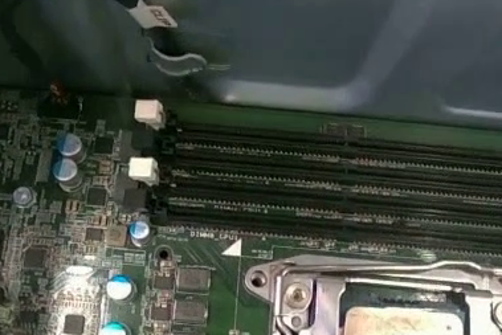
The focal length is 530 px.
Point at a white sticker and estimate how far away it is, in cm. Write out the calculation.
Location: (147, 15)
Endpoints: (129, 10), (176, 24)
Apparent span = √((176 − 129)² + (24 − 10)²) = 49 px
Real span ≈ 1.4 cm
Distance from the camera = focal length × real span / apparent span = 530 × 1.4 / 49 = 15.1 cm
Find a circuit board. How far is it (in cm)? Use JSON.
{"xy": [53, 249], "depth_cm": 17.6}
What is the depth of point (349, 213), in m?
0.180
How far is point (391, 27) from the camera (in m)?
0.146
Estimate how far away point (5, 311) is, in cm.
17.1
